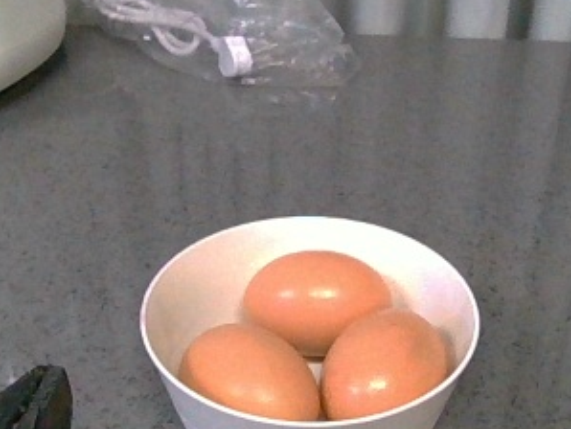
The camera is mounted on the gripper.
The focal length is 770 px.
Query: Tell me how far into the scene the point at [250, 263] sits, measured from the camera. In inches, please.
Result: about 12.4 inches
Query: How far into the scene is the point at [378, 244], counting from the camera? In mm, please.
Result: about 312 millimetres
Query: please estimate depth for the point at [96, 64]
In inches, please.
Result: about 24.6 inches
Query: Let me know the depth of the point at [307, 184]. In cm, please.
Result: about 45.1 centimetres
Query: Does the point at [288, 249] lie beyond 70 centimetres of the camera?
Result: no
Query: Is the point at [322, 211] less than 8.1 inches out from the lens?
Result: no
